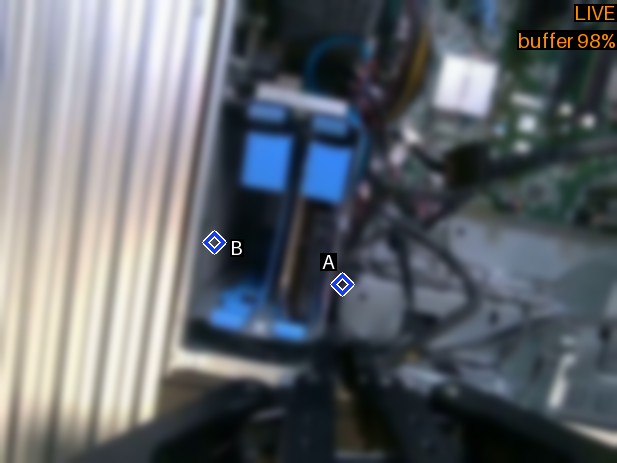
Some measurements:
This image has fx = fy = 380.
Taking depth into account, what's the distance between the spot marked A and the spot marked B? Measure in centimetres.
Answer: Best guess: 9 centimetres.
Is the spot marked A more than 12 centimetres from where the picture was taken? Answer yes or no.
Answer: Yes
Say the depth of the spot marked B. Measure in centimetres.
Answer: Approximately 23 centimetres.
